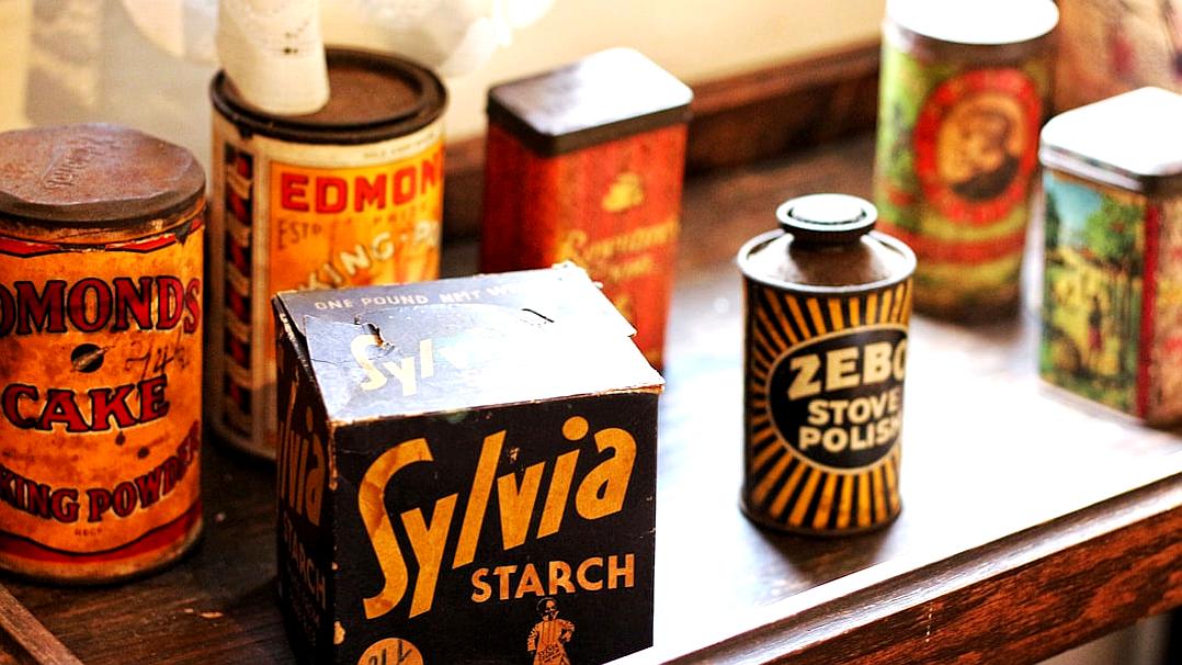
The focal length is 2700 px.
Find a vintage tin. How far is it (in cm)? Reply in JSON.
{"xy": [313, 215], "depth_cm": 98.2}
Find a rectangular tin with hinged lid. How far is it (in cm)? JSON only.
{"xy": [591, 179], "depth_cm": 103.4}
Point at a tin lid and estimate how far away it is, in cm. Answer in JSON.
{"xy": [351, 101], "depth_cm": 100.4}
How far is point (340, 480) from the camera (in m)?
0.846
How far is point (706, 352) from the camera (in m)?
1.127
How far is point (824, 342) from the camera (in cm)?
95.3
